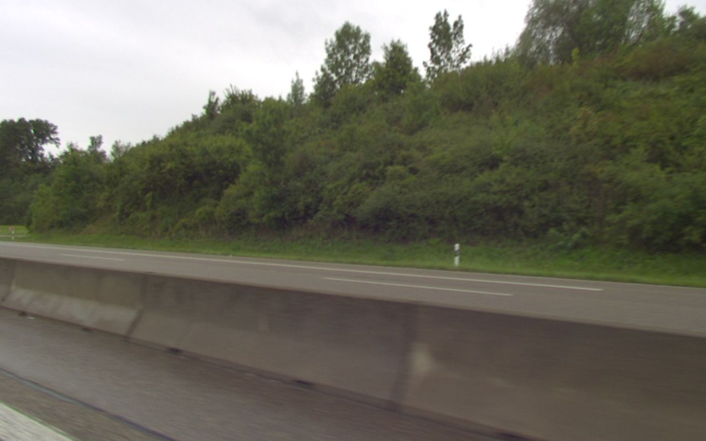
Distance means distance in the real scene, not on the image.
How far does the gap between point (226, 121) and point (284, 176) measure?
88.0 ft

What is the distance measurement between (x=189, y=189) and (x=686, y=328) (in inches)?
1751

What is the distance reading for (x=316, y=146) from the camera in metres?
46.2

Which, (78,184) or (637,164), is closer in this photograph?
(637,164)

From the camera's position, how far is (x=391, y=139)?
119 feet

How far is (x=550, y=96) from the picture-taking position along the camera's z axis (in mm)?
37007

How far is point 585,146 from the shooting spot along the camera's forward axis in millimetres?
29573

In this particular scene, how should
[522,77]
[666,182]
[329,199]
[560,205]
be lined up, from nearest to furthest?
[666,182] → [560,205] → [329,199] → [522,77]

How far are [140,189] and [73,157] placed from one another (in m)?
13.5

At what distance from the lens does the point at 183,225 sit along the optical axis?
152 feet

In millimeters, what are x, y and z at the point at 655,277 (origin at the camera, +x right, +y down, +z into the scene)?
(10511, 1901, 21923)

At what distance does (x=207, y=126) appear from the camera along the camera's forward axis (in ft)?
215

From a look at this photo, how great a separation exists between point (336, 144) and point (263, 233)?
10477mm

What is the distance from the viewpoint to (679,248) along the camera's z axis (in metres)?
23.5

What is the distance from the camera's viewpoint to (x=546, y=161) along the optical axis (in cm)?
3002

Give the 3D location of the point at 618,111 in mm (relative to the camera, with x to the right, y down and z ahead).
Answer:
(14426, -5740, 33954)

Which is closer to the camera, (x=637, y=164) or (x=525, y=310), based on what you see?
(x=525, y=310)

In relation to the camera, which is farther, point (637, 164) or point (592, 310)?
point (637, 164)

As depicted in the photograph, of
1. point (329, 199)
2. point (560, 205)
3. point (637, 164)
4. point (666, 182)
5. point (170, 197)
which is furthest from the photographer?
point (170, 197)

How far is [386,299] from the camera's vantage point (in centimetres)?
1324

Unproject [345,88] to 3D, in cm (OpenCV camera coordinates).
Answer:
(-69, -1167, 5617)

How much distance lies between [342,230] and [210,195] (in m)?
16.4

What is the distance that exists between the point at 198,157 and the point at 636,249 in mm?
32494
